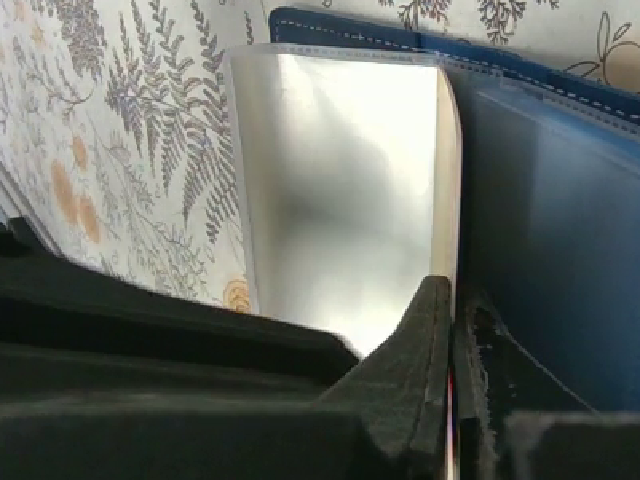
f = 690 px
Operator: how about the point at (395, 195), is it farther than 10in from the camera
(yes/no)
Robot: no
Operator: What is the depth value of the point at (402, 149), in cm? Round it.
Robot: Looks like 16cm.
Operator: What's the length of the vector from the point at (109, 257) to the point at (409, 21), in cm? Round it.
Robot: Estimated: 29cm.
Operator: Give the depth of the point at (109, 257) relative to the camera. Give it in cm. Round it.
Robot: Maybe 41cm.
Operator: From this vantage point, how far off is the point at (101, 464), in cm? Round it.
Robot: Somewhere near 4cm.
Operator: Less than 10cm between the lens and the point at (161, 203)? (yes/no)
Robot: no
